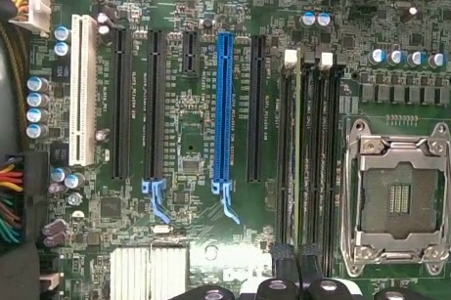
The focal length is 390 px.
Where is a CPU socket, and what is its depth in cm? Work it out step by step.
Pixel: (400, 219)
Opposite edges: (401, 136), (401, 262)
Size in pixels = 262 − 136 = 126 px
True size ≈ 8.3 cm
Depth = focal length × true size / size in pixels = 390 × 8.3 / 126 = 25.7 cm
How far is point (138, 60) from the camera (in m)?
0.23
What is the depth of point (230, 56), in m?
0.23
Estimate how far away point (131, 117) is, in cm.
23.5
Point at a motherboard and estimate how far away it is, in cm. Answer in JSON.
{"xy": [231, 116], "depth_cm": 24.2}
